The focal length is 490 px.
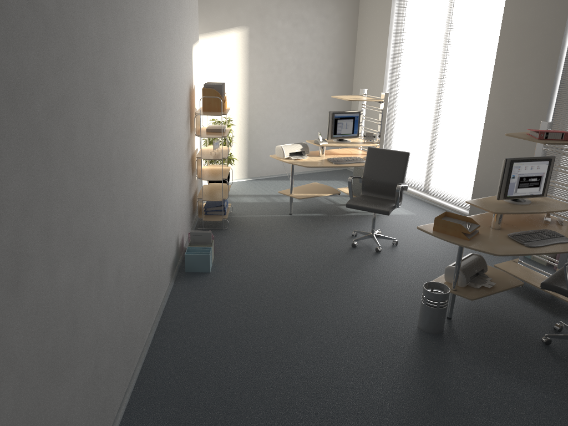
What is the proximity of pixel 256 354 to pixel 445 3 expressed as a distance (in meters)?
5.45

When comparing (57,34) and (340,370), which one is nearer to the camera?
(57,34)

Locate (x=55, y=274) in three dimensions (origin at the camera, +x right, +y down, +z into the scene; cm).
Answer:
(-97, 26, 208)

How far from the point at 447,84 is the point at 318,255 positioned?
3279mm

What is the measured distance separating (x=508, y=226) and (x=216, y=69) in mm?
4669

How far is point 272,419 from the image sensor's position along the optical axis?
3048mm

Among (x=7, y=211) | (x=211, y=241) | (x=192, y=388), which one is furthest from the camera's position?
(x=211, y=241)

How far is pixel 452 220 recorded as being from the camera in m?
4.17

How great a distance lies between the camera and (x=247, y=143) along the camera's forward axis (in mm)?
7776

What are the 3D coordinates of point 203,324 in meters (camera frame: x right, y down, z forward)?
(-0.65, 0.91, 4.01)

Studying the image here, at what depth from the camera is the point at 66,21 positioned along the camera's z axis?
214 cm

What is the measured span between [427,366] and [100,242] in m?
2.43

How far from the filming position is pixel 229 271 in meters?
4.91

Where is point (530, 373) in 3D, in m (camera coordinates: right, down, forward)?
(1.78, 1.16, 3.55)

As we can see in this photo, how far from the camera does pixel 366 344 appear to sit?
12.5ft

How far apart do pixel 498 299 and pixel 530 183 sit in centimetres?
110

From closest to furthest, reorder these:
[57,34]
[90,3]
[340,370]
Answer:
1. [57,34]
2. [90,3]
3. [340,370]

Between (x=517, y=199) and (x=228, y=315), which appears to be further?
(x=517, y=199)

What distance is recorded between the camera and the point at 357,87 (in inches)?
326

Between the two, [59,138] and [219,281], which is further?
[219,281]

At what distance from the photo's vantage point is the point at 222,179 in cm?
573

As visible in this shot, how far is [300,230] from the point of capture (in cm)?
600

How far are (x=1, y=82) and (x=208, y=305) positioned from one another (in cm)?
294
